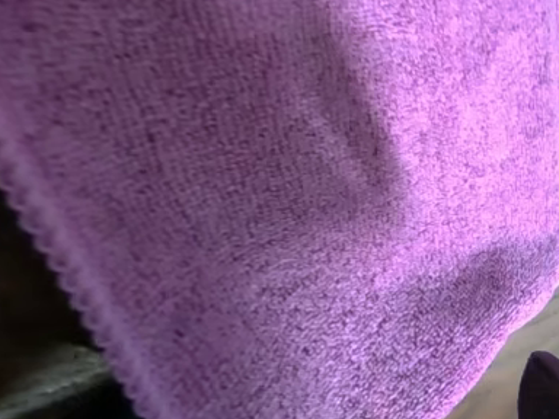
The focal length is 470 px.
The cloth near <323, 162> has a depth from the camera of 10.6 cm.
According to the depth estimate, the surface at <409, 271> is 12.6 cm from the camera.
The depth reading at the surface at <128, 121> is 8.3 cm.
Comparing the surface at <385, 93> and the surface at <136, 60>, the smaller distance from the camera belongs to the surface at <136, 60>.
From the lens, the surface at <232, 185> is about 9.5 cm away.
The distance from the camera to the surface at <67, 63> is 7.7 cm.
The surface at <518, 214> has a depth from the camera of 15.4 cm.
